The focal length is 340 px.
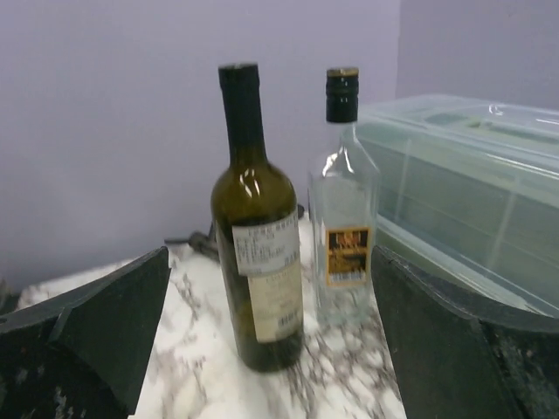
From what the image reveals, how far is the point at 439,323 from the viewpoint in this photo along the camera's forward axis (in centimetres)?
8.3

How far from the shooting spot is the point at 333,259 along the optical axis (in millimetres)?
352

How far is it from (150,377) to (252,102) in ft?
0.983

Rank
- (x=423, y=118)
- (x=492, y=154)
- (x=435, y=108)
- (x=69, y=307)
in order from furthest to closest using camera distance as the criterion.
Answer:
(x=435, y=108) > (x=423, y=118) > (x=492, y=154) > (x=69, y=307)

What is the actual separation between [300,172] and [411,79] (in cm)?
27.3

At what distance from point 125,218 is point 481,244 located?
50.0 centimetres

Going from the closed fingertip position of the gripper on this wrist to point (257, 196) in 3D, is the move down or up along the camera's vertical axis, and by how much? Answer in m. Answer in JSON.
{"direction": "up", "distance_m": 0.031}

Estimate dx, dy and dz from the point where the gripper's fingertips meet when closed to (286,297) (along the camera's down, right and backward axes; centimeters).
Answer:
(5.7, 1.0, -15.8)

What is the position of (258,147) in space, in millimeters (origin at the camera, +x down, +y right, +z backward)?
(-49, -19, -264)

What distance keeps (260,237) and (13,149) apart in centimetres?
40.7

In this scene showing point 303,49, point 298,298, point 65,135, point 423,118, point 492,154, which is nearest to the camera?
point 492,154

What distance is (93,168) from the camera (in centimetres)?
50.5

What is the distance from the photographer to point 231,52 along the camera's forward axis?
0.525 metres

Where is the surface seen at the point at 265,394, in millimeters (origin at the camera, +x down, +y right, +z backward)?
(178, -17, -331)

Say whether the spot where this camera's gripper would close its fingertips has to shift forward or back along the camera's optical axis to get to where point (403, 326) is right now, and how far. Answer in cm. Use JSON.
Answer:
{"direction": "back", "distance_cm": 4.1}

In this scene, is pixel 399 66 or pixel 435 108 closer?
pixel 435 108

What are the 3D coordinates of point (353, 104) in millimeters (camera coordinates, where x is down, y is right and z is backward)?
(-94, 62, -299)

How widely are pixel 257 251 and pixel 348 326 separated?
19.0 centimetres

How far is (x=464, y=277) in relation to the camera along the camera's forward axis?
296mm

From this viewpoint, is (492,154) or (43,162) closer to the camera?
(492,154)

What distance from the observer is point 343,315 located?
1.291ft

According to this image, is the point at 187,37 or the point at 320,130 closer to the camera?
the point at 187,37

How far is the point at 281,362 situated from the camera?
344mm

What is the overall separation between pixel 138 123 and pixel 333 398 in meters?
0.446

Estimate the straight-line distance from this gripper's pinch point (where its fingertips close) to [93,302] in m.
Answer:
0.073

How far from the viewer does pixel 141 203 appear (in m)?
0.556

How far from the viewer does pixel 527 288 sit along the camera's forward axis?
0.262m
